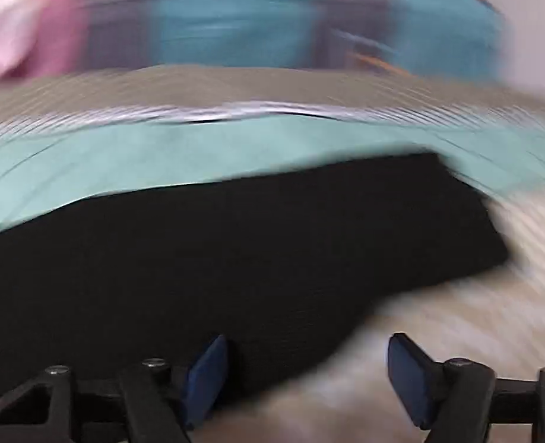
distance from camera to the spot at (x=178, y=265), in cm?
17.8 centimetres
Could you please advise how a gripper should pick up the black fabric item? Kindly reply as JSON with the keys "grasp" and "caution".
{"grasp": "Pinch a fold or edge of the fabric gently between the fingers and lift slowly", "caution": "Avoid catching the material underneath at the same time"}
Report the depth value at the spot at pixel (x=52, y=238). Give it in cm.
18.0 centimetres
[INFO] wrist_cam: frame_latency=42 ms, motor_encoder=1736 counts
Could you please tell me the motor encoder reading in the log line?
The motor encoder reading is 1736 counts.
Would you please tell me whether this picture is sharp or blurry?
The picture is noticeably blurry, especially in the background and towards the right.
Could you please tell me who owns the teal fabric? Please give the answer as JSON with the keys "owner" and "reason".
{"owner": null, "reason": "The photo does not show who owns the fabric, so I can't tell"}
